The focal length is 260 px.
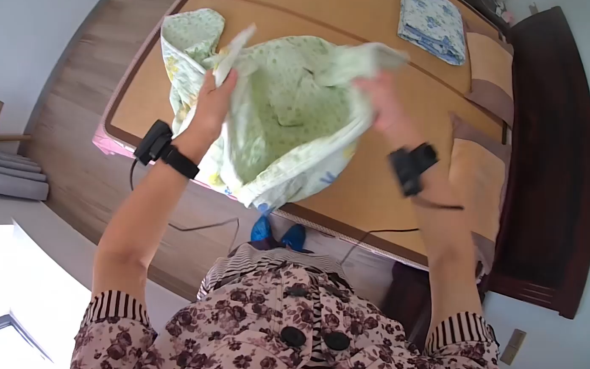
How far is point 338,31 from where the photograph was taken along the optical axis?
41.33 inches

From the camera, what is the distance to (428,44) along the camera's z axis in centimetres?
107.7

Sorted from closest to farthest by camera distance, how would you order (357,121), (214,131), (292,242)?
1. (214,131)
2. (357,121)
3. (292,242)

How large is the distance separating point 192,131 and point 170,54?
2.908ft

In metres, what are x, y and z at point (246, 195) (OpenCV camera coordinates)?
(-0.144, 0.032, 0.764)

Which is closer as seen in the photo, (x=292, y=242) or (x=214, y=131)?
(x=214, y=131)

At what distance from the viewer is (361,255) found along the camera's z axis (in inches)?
58.13

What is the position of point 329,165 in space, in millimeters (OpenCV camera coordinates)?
(86, -48, 645)

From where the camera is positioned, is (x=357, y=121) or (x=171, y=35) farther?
(x=171, y=35)

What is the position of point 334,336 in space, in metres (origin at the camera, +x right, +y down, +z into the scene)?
(0.041, 0.151, 0.227)

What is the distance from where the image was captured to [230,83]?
0.372 meters

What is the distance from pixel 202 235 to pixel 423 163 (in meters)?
1.281

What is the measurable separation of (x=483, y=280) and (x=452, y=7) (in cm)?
148.6

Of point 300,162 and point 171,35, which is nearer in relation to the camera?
point 300,162

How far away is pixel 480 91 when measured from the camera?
3.705 feet

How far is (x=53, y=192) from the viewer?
1309 millimetres

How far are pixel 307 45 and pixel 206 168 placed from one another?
679mm

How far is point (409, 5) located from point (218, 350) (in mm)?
1544

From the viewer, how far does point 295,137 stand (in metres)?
0.968

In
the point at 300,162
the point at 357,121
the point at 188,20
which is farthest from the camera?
the point at 188,20

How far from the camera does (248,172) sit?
748 millimetres

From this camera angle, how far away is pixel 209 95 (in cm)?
34.8

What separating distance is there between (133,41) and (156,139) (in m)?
2.113
